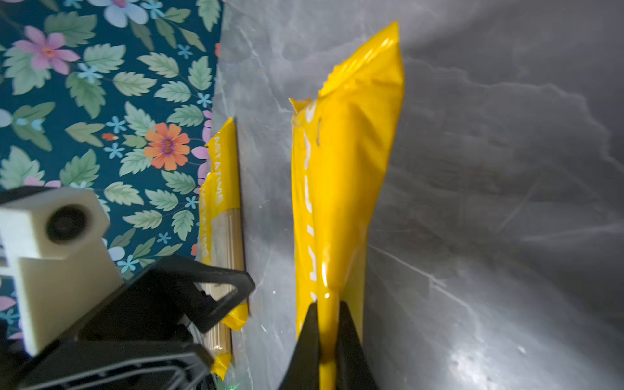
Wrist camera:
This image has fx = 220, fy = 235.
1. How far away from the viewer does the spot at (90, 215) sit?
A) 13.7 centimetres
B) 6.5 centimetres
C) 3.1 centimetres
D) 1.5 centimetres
A)
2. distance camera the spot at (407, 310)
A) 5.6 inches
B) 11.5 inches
A)
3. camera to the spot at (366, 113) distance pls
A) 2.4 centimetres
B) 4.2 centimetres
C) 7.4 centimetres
C)
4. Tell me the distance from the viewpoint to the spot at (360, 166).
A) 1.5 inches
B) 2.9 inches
B)
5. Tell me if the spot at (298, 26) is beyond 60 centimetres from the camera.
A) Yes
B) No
B)
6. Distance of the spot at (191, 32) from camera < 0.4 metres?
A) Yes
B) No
B)
